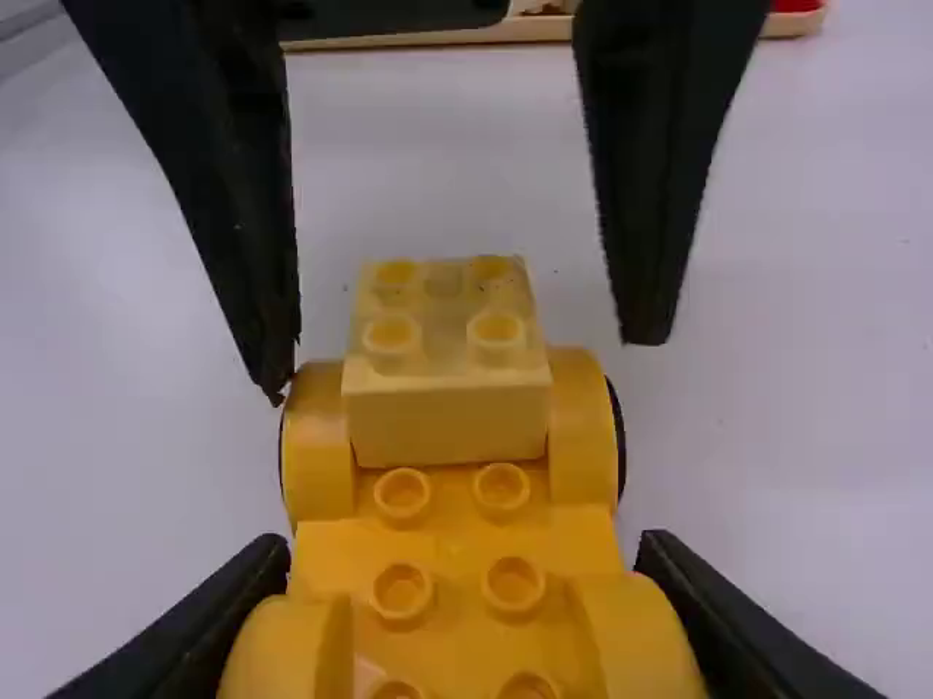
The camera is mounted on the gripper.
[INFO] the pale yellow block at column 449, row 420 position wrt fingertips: left: 0.4 cm, up: 2.4 cm and forward: 0.7 cm
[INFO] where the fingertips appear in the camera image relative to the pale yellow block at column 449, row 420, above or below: below
